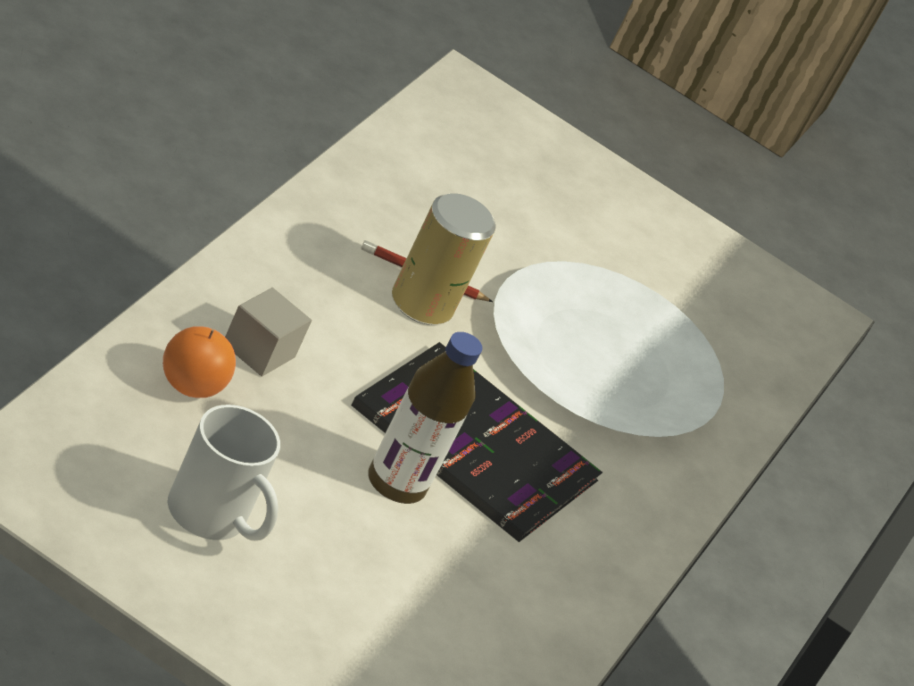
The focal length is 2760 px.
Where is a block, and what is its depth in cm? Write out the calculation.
Pixel: (267, 331)
Endpoints: (242, 360), (290, 303)
Span in pixels = sqrt((290 - 242)^2 + (360 - 303)^2) = 75 px
True span ≈ 7.0 cm
Distance from the camera = focal length * true span / span in pixels = 2760 * 7.0 / 75 = 257.6 cm
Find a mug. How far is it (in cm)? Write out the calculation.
Pixel: (227, 475)
Endpoints: (221, 539), (226, 405)
Span in pixels = sqrt((226 - 221)^2 + (539 - 405)^2) = 134 px
True span ≈ 11.6 cm
Distance from the camera = focal length * true span / span in pixels = 2760 * 11.6 / 134 = 238.9 cm
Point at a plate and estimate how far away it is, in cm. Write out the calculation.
Pixel: (609, 348)
Endpoints: (502, 285), (715, 412)
Span in pixels = sqrt((715 - 502)^2 + (412 - 285)^2) = 248 px
True span ≈ 24.9 cm
Distance from the camera = focal length * true span / span in pixels = 2760 * 24.9 / 248 = 277.1 cm
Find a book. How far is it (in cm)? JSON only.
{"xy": [494, 453], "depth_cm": 259.9}
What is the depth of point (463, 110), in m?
3.026
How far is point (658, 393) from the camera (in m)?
2.773
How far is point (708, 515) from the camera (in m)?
2.667
